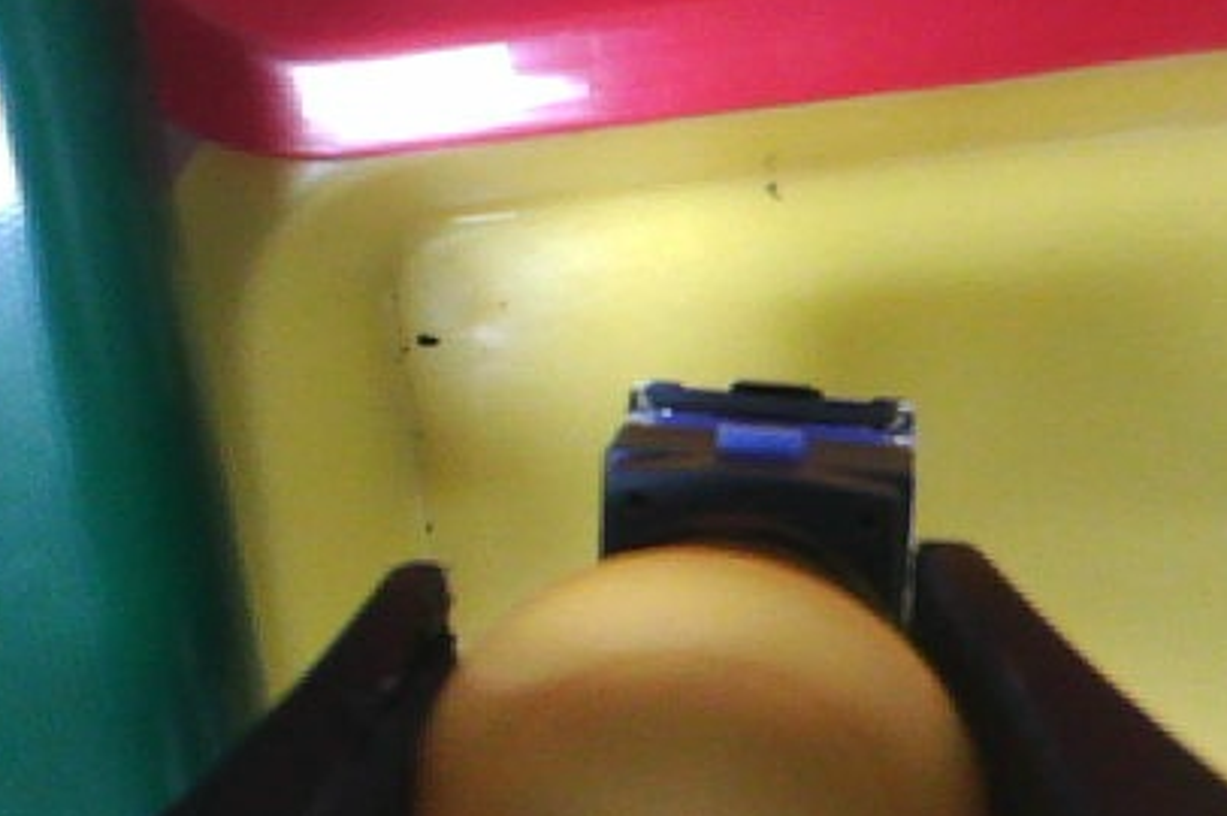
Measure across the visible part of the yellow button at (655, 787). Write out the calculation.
Real size ≈ 3.3 cm
Edges: (421, 787), (980, 787)
Apparent size = 980 − 421 = 559 px
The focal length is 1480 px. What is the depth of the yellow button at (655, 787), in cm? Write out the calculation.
Distance from the camera = focal length × real size / apparent size = 1480 × 3.3 / 559 = 8.7 cm
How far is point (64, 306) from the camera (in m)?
0.136
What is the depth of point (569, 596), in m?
0.094
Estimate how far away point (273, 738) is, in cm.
8.7
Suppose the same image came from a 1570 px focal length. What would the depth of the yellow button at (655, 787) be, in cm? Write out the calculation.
Distance from the camera = focal length × real size / apparent size = 1570 × 3.3 / 559 = 9.3 cm
